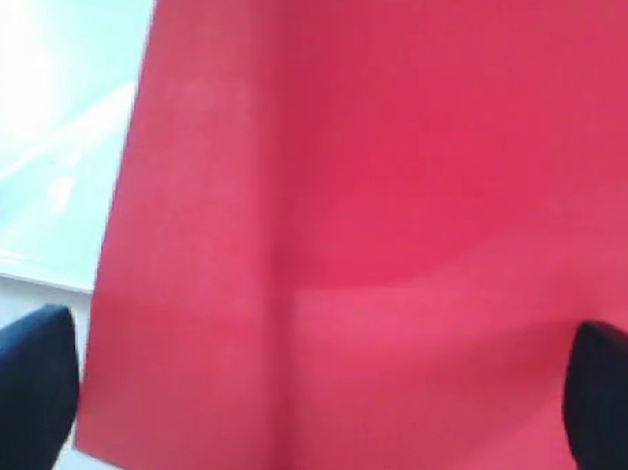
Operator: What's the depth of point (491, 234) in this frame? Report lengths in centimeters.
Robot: The depth is 10.9 centimeters.
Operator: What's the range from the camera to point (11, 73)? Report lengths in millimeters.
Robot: It's 484 millimeters away.
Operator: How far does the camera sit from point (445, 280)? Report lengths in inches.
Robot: That's 4.3 inches.
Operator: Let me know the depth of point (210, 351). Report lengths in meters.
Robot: It's 0.106 meters away.
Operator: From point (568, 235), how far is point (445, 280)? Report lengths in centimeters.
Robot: Best guess: 2.1 centimeters.
